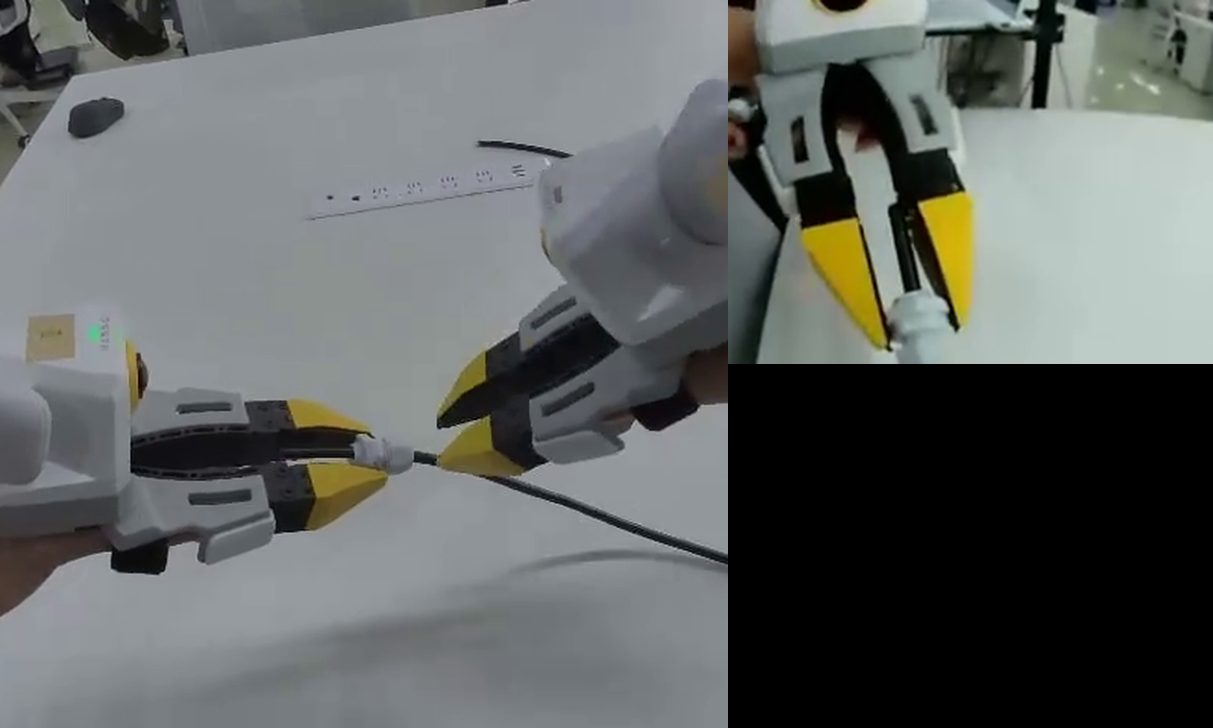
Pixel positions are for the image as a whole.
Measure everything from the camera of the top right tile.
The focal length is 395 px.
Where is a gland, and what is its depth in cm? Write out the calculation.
Location: (918, 329)
Edge pixels: (892, 348), (951, 332)
Size in pixels = √((951 − 892)² + (348 − 332)²) = 61 px
Physical size ≈ 2.0 cm
Depth = focal length × physical size ÷ size in pixels = 395 × 2.0 ÷ 61 = 13.0 cm
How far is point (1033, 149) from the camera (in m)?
0.509
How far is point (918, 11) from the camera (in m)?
0.155
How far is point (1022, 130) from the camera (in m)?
0.554
